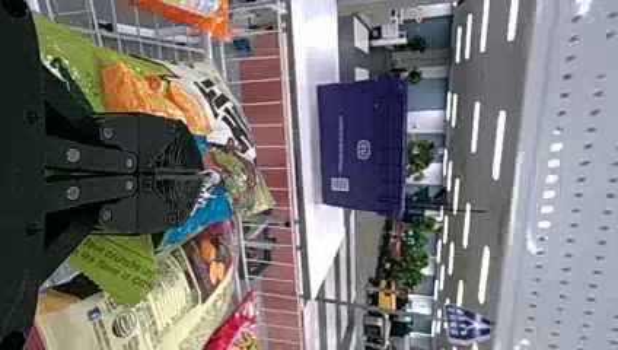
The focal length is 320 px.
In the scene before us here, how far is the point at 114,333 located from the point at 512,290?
384 millimetres

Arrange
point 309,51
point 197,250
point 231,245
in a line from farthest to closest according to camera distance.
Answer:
point 309,51 > point 231,245 > point 197,250

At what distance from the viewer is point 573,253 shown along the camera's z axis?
323mm

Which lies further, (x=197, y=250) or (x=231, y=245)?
(x=231, y=245)

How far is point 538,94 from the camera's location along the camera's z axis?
0.293m

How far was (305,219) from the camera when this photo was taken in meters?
1.213

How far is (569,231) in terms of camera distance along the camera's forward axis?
0.319 metres

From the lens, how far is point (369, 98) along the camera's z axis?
1153mm

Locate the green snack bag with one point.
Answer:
(251, 181)

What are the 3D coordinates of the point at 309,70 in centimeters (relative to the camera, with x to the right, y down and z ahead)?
(0.2, -37.8, 115.7)

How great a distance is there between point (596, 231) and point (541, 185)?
0.071 meters

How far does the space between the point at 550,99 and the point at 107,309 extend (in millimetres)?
406

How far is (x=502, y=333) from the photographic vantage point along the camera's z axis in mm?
363

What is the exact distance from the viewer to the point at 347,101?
3.910ft

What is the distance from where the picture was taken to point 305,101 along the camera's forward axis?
44.59 inches

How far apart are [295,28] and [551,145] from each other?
2.879ft

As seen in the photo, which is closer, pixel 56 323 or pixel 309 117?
pixel 56 323

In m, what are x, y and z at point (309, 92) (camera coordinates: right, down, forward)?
(0.002, -0.300, 1.168)
